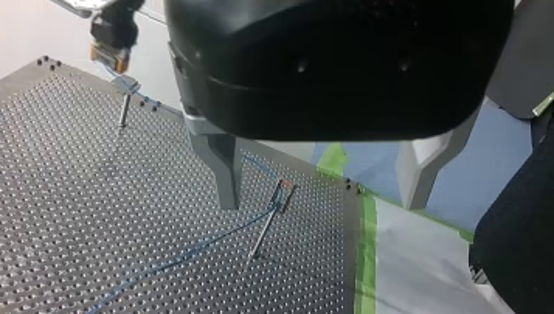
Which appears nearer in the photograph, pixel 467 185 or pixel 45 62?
pixel 45 62

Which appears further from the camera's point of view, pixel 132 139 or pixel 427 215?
pixel 427 215

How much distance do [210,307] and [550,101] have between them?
1248mm

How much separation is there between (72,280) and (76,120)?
414 millimetres

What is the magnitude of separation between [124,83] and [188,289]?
43.3 cm

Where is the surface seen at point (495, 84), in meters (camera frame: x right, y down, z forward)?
(0.720, -0.237, 1.561)

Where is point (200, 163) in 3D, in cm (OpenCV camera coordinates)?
(-16.1, 1.5, 99.8)

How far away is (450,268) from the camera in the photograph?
1.055 m

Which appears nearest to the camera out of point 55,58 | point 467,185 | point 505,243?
point 505,243

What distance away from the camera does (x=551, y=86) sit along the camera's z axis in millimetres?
1429

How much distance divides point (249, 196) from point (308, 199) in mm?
146

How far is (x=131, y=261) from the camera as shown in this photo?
2.335 ft

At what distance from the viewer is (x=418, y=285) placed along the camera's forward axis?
3.104 ft

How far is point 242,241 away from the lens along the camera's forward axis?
0.843 metres

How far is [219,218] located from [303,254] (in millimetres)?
171

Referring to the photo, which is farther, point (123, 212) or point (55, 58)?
point (55, 58)

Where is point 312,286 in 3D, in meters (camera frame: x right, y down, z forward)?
(0.062, 0.227, 0.813)

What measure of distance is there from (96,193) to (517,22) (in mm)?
1374

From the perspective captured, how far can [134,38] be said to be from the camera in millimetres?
813

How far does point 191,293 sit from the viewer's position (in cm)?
70.4

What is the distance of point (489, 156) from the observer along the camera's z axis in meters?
1.413

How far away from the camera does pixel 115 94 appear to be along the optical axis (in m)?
1.106

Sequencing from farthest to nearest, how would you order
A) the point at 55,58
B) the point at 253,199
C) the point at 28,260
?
the point at 55,58, the point at 253,199, the point at 28,260
